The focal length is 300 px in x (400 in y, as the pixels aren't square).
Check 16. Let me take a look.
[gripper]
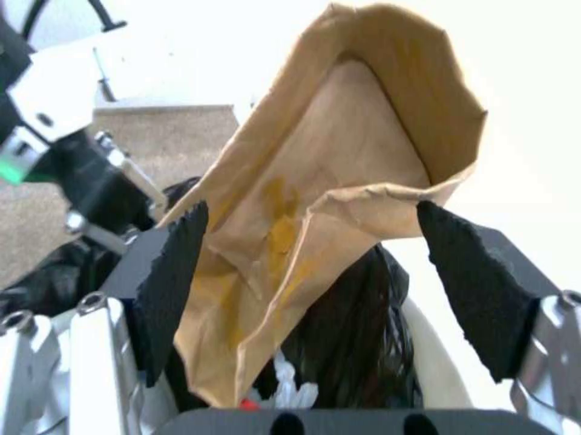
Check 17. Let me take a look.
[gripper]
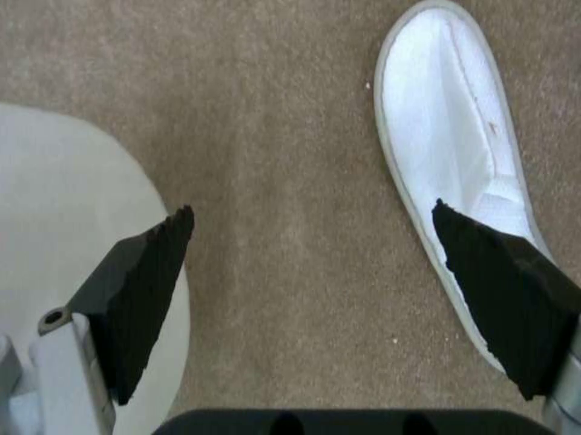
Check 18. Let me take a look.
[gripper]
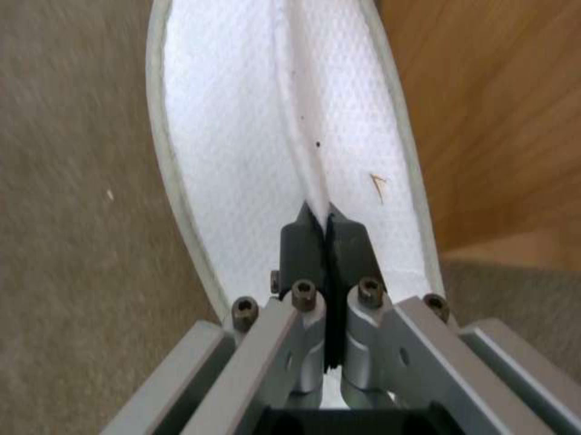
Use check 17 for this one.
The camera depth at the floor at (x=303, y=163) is 321 millimeters.
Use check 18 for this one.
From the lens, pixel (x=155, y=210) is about 303 millimeters away.
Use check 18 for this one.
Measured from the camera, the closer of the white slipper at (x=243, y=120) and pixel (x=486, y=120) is the white slipper at (x=243, y=120).
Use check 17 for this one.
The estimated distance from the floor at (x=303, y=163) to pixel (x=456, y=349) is 212 millimeters.
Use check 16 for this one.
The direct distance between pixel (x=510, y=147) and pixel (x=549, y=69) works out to 88 millimeters.
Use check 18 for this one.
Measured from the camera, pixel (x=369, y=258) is 103 millimeters away.
